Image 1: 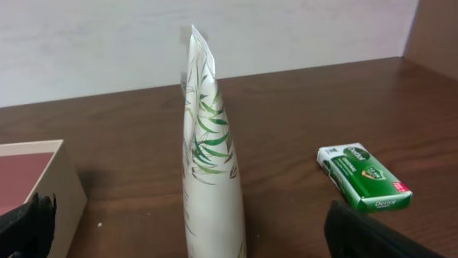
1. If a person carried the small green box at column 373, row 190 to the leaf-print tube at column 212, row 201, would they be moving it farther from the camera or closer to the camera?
Closer.
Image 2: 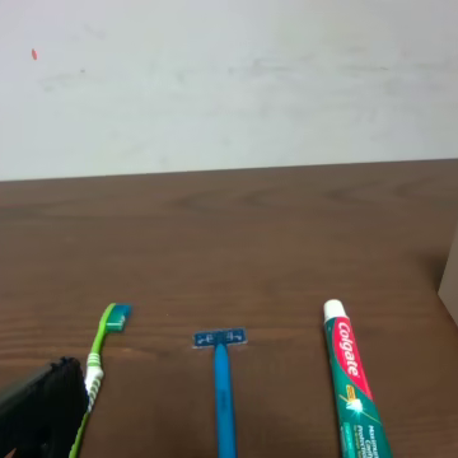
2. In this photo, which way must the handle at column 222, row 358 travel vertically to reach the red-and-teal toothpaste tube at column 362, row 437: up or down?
Down.
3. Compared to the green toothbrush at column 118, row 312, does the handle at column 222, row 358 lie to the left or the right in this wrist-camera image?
Right.
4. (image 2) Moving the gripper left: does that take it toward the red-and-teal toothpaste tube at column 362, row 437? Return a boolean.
False
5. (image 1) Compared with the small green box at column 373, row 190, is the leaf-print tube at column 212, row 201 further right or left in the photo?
Left.
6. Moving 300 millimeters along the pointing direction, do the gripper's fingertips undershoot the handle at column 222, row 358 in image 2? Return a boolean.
False
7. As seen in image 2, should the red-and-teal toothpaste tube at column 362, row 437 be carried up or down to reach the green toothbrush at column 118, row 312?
Up.
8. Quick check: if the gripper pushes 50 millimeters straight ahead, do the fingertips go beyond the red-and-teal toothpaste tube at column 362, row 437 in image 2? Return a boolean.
False
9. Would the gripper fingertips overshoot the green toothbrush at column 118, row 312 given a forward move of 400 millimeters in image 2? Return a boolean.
True
